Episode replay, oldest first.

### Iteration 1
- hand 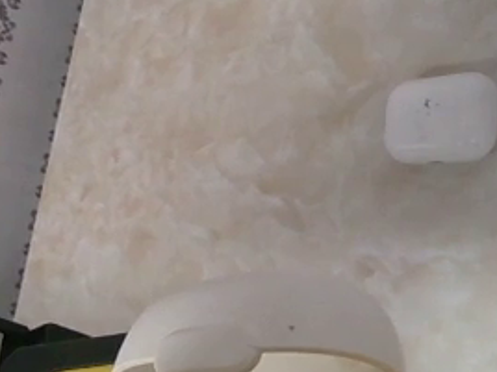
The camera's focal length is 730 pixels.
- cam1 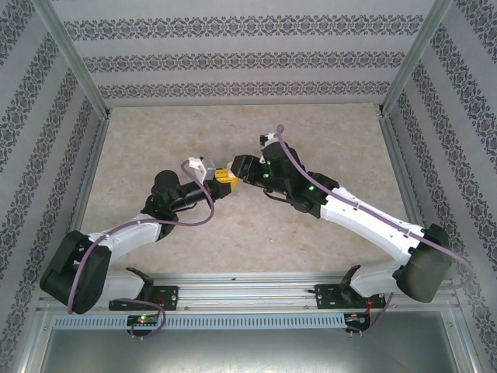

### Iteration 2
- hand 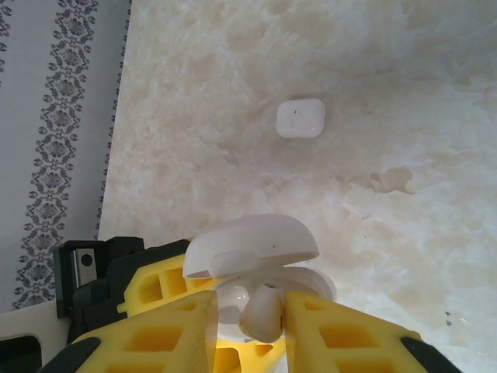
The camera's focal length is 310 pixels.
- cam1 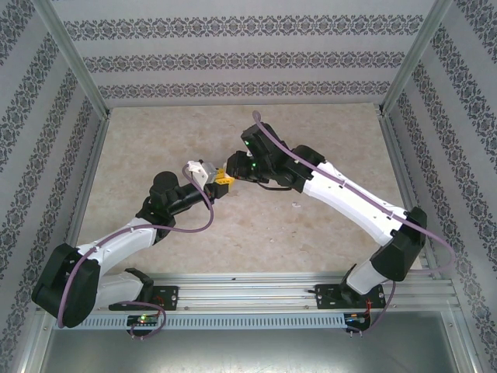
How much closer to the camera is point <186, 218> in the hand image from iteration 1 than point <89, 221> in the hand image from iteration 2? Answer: 13 cm.
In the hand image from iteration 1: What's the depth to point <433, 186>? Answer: Approximately 39 cm.
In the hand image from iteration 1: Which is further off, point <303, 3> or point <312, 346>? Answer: Point <303, 3>.
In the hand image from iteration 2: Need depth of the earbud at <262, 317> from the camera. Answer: Approximately 9 cm.
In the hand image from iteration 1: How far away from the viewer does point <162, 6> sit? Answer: Approximately 60 cm.
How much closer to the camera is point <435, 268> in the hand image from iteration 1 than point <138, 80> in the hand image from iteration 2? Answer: 19 cm.
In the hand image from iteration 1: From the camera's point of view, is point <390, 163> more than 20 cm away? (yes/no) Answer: Yes.
